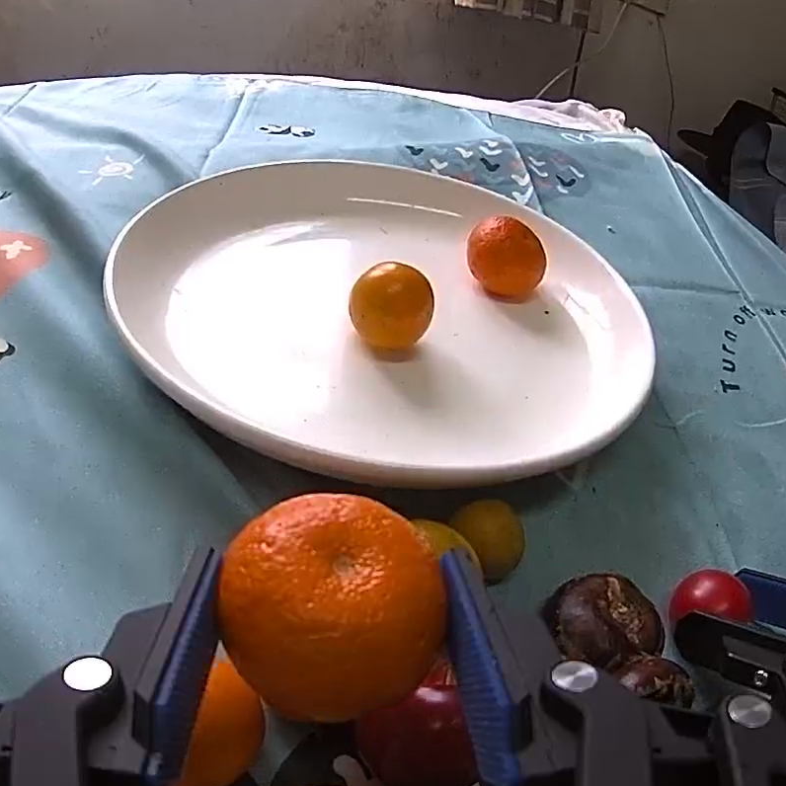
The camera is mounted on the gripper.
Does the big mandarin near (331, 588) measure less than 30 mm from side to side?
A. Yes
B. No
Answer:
B
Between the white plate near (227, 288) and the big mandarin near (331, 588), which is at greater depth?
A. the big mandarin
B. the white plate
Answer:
B
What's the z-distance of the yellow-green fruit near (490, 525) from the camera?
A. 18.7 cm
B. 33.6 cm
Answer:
A
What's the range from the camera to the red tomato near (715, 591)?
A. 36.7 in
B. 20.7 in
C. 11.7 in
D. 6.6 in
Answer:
D
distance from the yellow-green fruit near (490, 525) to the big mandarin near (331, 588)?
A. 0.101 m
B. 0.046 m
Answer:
A
